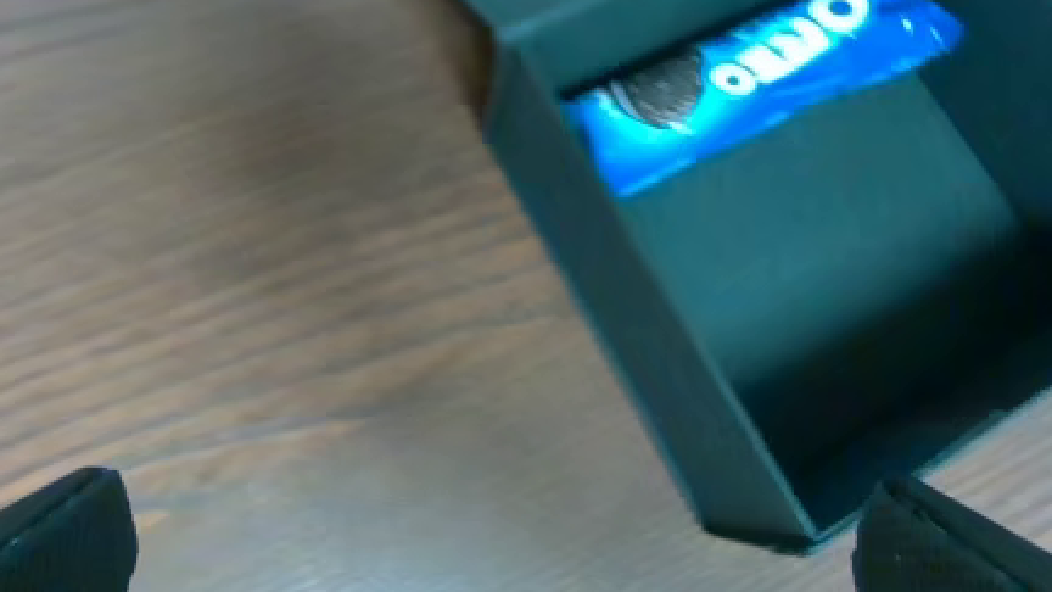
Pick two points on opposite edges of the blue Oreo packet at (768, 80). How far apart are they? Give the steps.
Real size ≈ 4.0 cm
Opposite edges: (745, 26), (785, 117)
Apparent size = √((785 − 745)² + (117 − 26)²) = 99 px
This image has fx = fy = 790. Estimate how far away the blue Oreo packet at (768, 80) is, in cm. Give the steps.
Distance = focal length × real size / apparent size = 790 × 4.0 / 99 = 31.9 cm
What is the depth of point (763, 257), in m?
0.331
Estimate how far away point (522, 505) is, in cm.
29.7
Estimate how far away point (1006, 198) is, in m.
0.348
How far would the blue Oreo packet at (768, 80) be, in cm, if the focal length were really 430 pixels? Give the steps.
Distance = focal length × real size / apparent size = 430 × 4.0 / 99 = 17.4 cm
